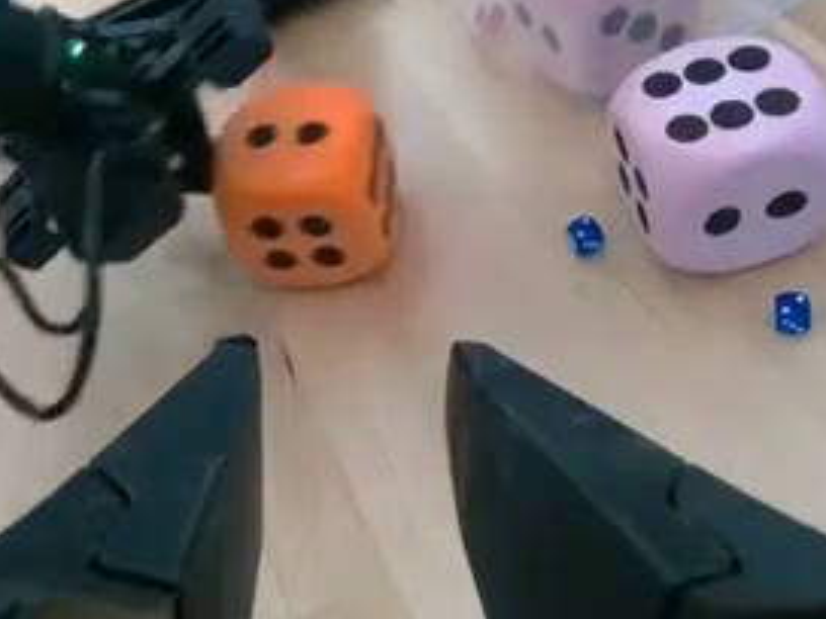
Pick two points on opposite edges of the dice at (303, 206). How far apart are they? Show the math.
True size ≈ 10.4 cm
Opposite edges: (303, 86), (303, 286)
Size in the image = 286 - 86 = 200 px
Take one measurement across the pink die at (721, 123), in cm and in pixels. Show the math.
True size ≈ 10.3 cm
Opposite edges: (694, 42), (766, 258)
Size in the image = √((766 - 694)² + (258 - 42)²) = 228 px
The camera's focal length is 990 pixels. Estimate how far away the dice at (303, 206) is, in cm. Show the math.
Distance from the camera = focal length · true size / size in the image = 990 · 10.4 / 200 = 51.5 cm
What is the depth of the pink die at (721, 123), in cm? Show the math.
Distance from the camera = focal length · true size / size in the image = 990 · 10.3 / 228 = 44.7 cm
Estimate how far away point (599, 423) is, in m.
0.083
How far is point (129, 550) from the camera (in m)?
0.062
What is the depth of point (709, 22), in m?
0.529
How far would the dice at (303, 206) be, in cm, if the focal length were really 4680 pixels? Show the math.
Distance from the camera = focal length · true size / size in the image = 4680 · 10.4 / 200 = 243.4 cm
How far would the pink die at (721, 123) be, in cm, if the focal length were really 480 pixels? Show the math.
Distance from the camera = focal length · true size / size in the image = 480 · 10.3 / 228 = 21.7 cm
